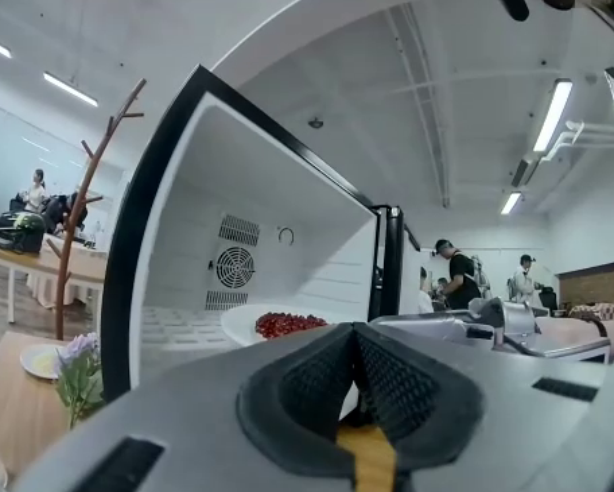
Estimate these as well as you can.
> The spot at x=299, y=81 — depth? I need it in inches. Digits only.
85.4
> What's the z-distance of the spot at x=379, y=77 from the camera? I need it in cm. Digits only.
184.1
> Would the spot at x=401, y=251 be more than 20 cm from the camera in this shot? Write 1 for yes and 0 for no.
1
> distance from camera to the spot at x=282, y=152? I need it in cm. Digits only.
23.3
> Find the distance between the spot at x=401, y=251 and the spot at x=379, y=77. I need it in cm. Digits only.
255.5
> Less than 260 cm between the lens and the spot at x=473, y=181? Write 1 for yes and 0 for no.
0
